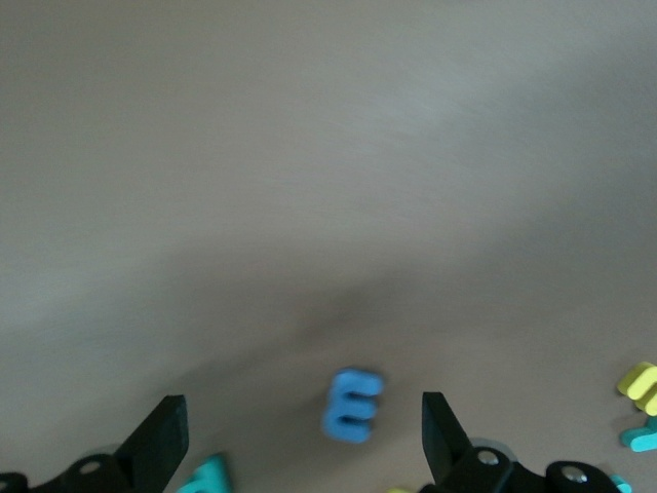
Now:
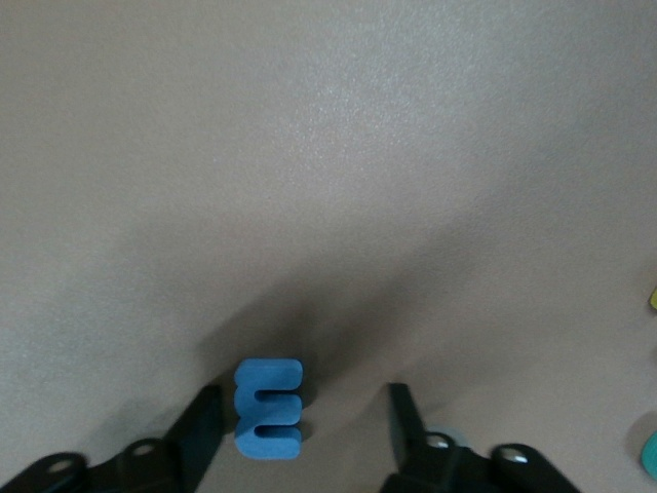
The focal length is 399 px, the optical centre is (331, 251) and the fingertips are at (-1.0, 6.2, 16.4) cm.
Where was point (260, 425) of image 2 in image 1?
[342, 416]
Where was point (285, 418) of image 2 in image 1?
[363, 414]
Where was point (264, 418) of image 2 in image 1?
[347, 411]
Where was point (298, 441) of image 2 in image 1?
[367, 430]
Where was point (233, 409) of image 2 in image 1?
[324, 401]
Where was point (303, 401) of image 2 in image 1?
[377, 404]
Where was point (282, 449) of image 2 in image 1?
[354, 435]
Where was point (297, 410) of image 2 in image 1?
[372, 409]
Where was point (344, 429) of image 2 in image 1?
[402, 427]
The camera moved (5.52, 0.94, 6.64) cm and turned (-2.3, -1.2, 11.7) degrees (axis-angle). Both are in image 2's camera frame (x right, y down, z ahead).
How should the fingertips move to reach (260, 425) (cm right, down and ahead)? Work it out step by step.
In image 1: (342, 416)
Lens distortion: small
With the camera's turn undone = (342, 416) rotated by (2.3, 1.2, -11.7) degrees = (381, 392)
Parallax in x = 381 - 260 = 121 px
Pixels from centre = 381 - 331 = 50 px
Depth = (focal length · move right - pixels from centre · move ahead) / parallax = (399 · 5.52 - 50 · 6.64) / 121 = (2202.48 - 332) / 121 = 1870.48 / 121 = 15.5 cm
Right of the camera = (x - centre x) · depth / focal length = (260 - 331) · 15.5 / 399 = -2.8 cm
Down from the camera = (y - centre y) · depth / focal length = (425 - 251) · 15.5 / 399 = 6.8 cm
From the fingertips = (right, down, depth) - fingertips = (-2.8, 6.8, 15.5) - (-1.0, 6.2, 16.4) = (-1.8, 0.6, -0.9) cm
Would the fingertips close on that exact spot? yes
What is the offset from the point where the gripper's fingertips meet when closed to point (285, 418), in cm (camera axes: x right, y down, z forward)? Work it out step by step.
In image 1: (363, 414)
Lens distortion: small
With the camera's turn undone = (363, 414) rotated by (2.3, 1.2, -11.7) degrees = (401, 386)
Parallax in x = 401 - 285 = 116 px
Pixels from centre = 401 - 331 = 70 px
Depth = (focal length · move right - pixels from centre · move ahead) / parallax = (399 · 5.52 - 70 · 6.64) / 116 = (2202.48 - 464.8) / 116 = 1737.68 / 116 = 15.0 cm
Right of the camera = (x - centre x) · depth / focal length = (285 - 331) · 15.0 / 399 = -1.7 cm
Down from the camera = (y - centre y) · depth / focal length = (418 - 251) · 15.0 / 399 = 6.3 cm
From the fingertips = (right, down, depth) - fingertips = (-1.7, 6.3, 15.0) - (-1.0, 6.2, 16.4) = (-0.7, 0.1, -1.4) cm
Would the fingertips close on that exact spot? yes
